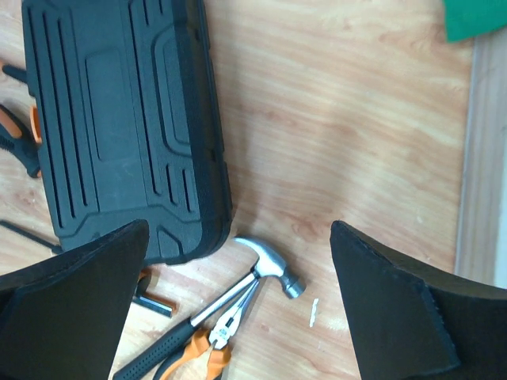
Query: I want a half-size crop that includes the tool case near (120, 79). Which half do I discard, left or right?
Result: Right
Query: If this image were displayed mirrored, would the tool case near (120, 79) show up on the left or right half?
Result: Right
